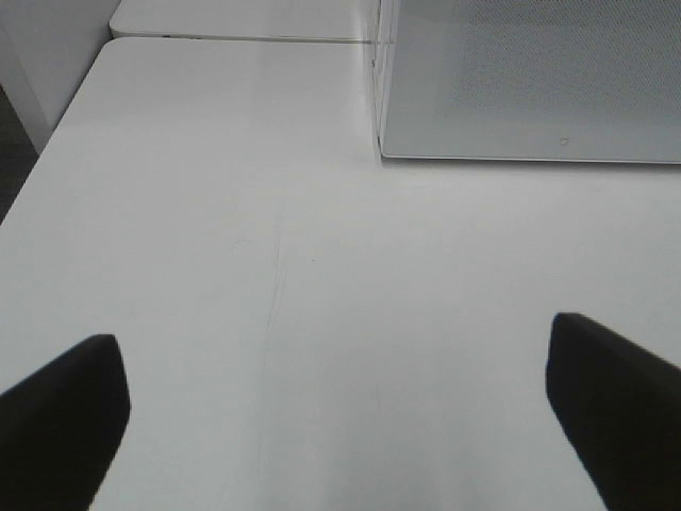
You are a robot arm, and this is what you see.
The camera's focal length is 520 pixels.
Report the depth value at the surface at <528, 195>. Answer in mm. Approximately 517 mm.
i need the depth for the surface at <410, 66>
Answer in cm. Approximately 45.0 cm.
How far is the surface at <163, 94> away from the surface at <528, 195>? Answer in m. Approximately 0.423 m.
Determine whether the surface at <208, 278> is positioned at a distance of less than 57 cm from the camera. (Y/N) Y.
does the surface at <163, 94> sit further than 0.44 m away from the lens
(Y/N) Y.
